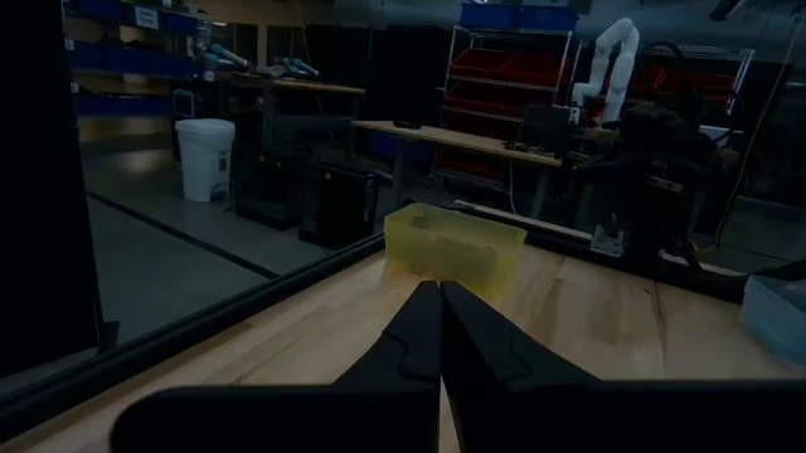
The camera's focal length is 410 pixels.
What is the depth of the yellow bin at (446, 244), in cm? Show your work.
Real size ≈ 18.0 cm
Edges: (384, 231), (514, 265)
Apparent size = sqrt((514 - 384)^2 + (265 - 231)^2) = 134 px
Depth = focal length * real size / apparent size = 410 * 18.0 / 134 = 55.1 cm
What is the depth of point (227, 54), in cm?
365.0
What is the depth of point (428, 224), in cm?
65.8
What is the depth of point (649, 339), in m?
0.483
